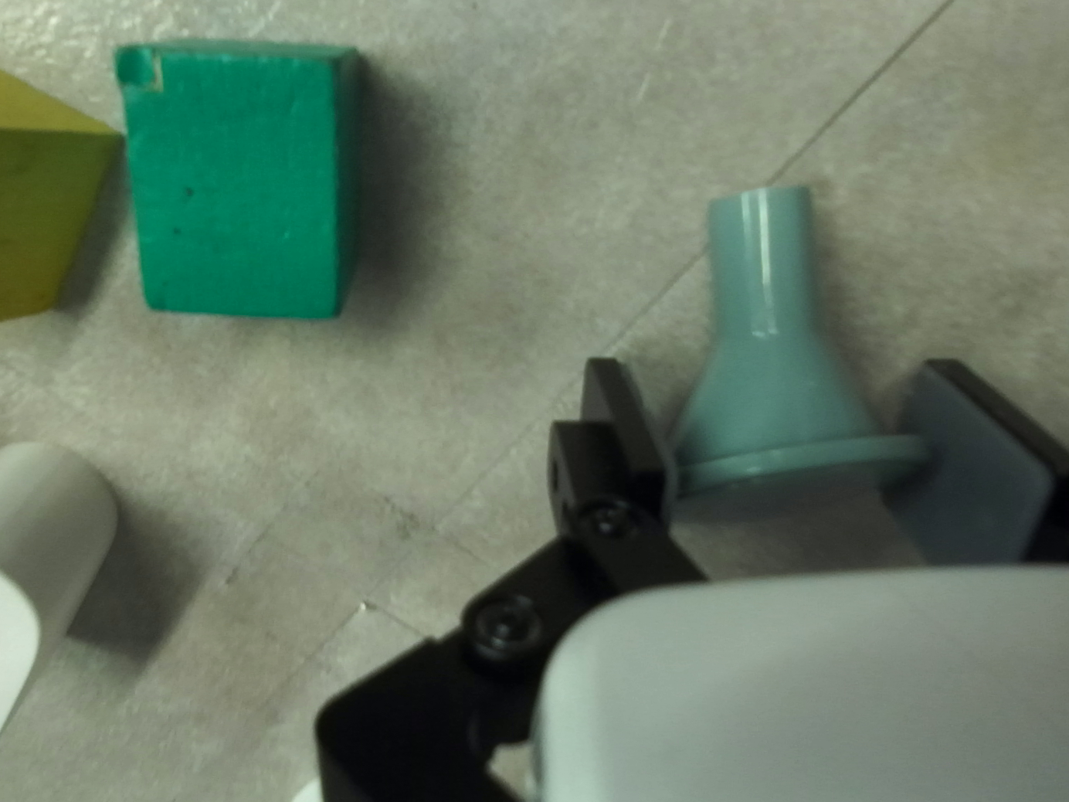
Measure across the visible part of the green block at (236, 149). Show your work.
Actual size ≈ 4.1 cm
Endpoints: (235, 315), (237, 43)
Size in the image = √((237 - 235)² + (315 - 43)²) = 272 px
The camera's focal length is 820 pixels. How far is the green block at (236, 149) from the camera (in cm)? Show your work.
Distance = focal length · actual size / size in the image = 820 · 4.1 / 272 = 12.4 cm
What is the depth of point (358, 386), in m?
0.17
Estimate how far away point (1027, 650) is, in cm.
7.3
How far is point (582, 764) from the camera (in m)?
0.07
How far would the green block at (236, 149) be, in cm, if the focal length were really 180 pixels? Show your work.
Distance = focal length · actual size / size in the image = 180 · 4.1 / 272 = 2.7 cm
